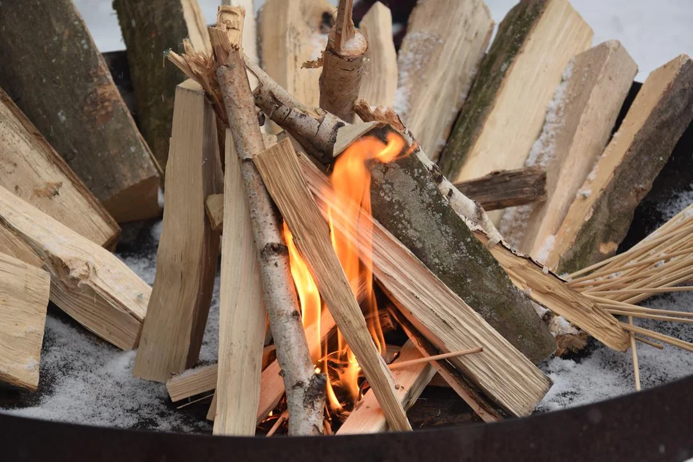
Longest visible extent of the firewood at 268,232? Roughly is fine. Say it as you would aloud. Thirty-six centimetres.
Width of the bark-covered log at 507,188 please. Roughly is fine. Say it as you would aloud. Four centimetres.
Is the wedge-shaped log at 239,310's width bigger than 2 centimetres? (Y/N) Y.
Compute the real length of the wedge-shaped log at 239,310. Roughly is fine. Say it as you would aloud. Twenty-six centimetres.
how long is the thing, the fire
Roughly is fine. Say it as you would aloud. Twenty-four centimetres.
